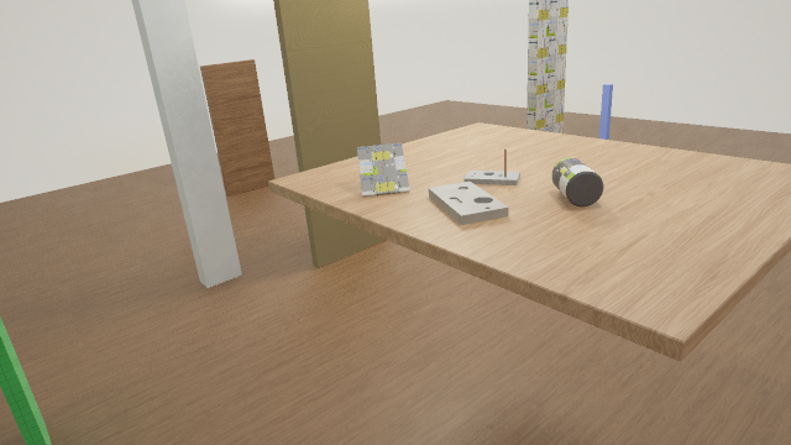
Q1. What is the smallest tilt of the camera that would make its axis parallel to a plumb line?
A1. approx. 68 degrees

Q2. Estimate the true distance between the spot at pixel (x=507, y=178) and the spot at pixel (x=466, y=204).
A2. approx. 20 centimeters

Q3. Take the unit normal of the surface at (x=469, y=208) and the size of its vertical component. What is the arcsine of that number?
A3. approx. 87 degrees

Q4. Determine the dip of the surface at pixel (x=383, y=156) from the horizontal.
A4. approx. 39 degrees

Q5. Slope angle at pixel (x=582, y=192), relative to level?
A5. approx. 90 degrees

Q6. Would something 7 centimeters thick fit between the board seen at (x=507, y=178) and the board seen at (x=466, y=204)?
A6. no

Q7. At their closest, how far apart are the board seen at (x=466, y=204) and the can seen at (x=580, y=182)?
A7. approx. 12 centimeters

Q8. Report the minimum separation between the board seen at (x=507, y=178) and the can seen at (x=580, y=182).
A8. approx. 9 centimeters

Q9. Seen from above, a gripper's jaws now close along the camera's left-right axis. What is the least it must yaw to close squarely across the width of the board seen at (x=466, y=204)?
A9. approx. 14 degrees

